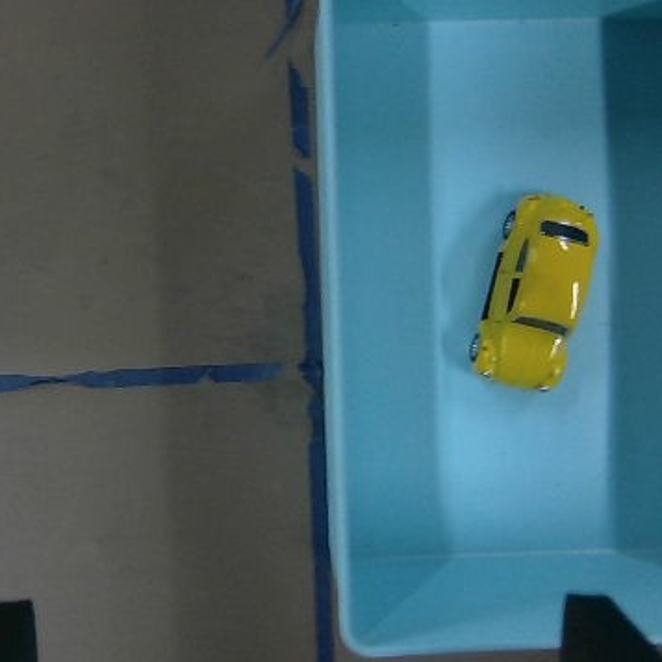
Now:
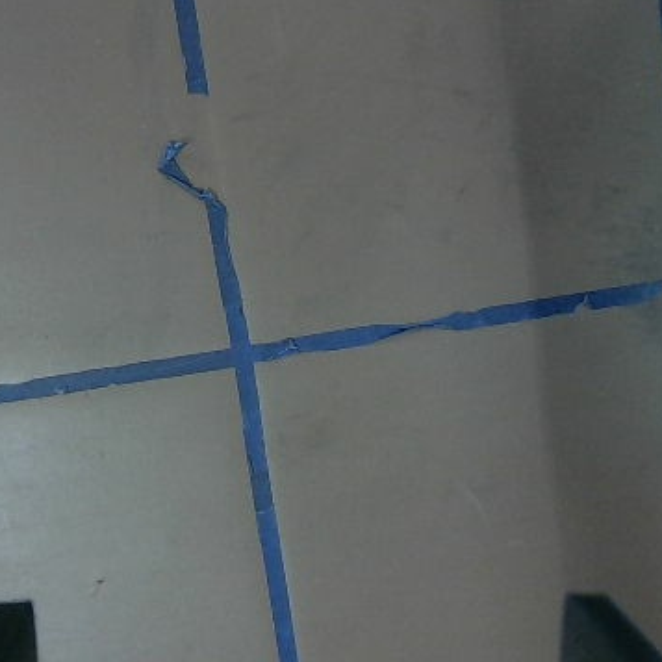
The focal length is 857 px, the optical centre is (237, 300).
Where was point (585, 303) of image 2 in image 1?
[208, 375]
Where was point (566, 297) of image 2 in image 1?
[191, 368]
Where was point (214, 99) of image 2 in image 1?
out of view
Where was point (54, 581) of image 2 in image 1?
out of view
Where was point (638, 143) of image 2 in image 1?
[265, 236]
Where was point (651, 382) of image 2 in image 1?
[265, 456]
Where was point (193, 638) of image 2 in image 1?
out of view
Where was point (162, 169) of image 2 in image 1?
out of view
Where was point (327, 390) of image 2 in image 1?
out of view
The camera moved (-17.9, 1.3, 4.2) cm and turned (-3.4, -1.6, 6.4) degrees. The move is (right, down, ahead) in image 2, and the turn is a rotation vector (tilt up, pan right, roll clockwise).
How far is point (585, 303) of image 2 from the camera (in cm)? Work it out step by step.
Same point in image 1: (208, 375)
Lens distortion: small
With the camera's turn undone = (208, 375) rotated by (3.4, 1.6, -6.4) degrees = (238, 325)
Parallax in x = 238 − 585 = -347 px
Pixels from centre = 238 − 237 = 1 px
Depth = (focal length × move right − pixels from centre × move ahead) ÷ parallax = (857 × (-17.9) − 1 × 4.2) ÷ (-347) = (-15340.3 − 4.2) ÷ (-347) = -15344.5 ÷ (-347) = 44.2 cm
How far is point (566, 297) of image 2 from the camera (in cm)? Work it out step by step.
Same point in image 1: (191, 368)
Lens distortion: small
With the camera's turn undone = (191, 368) rotated by (3.4, 1.6, -6.4) degrees = (220, 320)
Parallax in x = 220 − 566 = -346 px
Pixels from centre = 220 − 237 = -17 px
Depth = (focal length × move right − pixels from centre × move ahead) ÷ parallax = (857 × (-17.9) − (-17) × 4.2) ÷ (-346) = (-15340.3 − (-71.4)) ÷ (-346) = -15268.9 ÷ (-346) = 44.1 cm
